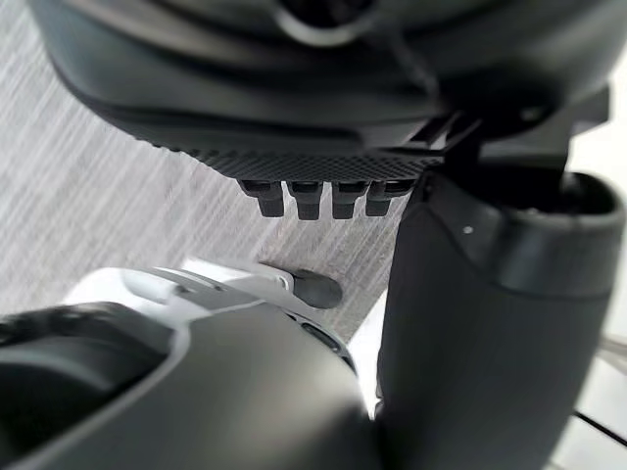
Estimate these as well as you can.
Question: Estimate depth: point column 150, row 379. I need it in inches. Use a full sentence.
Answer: Point column 150, row 379 appears at a camera distance of 2.3 in.

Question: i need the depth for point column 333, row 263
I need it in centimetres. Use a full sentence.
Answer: The depth of point column 333, row 263 is 59.3 cm.

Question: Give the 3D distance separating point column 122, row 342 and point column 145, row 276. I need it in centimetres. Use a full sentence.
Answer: The actual distance between point column 122, row 342 and point column 145, row 276 is close to 7.5 cm.

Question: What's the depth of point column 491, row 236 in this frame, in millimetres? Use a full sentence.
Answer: Point column 491, row 236 appears at a camera distance of 46 mm.

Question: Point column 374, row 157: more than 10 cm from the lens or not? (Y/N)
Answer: N

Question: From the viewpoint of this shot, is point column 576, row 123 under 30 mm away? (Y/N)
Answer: N

